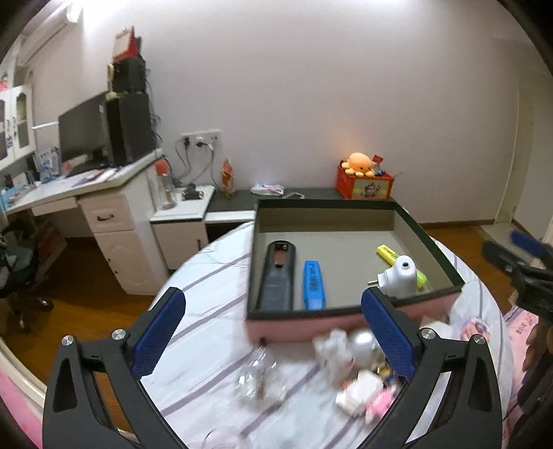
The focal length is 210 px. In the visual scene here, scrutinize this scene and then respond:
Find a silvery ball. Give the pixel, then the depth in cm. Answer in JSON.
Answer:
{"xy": [361, 342], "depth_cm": 16.4}

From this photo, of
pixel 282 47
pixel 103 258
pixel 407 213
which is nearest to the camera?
pixel 407 213

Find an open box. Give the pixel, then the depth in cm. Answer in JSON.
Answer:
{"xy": [325, 203], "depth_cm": 37.0}

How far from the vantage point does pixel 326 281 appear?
0.278 meters

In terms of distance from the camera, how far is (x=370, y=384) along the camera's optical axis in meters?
0.135

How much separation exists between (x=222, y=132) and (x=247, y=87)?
29.8cm

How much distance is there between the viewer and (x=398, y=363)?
6.0 cm

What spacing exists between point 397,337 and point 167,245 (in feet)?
3.806

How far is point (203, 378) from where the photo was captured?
164 mm

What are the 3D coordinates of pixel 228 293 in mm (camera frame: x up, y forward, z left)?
(-85, 263, 55)

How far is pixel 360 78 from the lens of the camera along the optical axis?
0.976 meters

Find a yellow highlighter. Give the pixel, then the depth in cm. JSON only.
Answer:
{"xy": [389, 252], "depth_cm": 30.4}

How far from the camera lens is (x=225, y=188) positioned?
1206 mm

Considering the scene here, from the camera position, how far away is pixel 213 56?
86.0 centimetres

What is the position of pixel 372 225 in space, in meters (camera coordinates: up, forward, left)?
(0.004, 0.381, -0.195)

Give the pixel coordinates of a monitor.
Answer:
[83, 138]

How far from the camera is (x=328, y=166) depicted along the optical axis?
1.283 metres

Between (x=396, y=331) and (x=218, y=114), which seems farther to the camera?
(x=218, y=114)

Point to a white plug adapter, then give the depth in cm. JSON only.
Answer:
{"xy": [399, 275], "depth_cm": 21.8}

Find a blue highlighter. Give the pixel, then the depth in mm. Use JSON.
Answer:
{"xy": [314, 285], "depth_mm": 254}

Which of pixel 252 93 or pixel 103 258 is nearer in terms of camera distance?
pixel 252 93

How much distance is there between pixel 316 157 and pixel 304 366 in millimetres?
1234

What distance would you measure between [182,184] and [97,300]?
0.970 metres
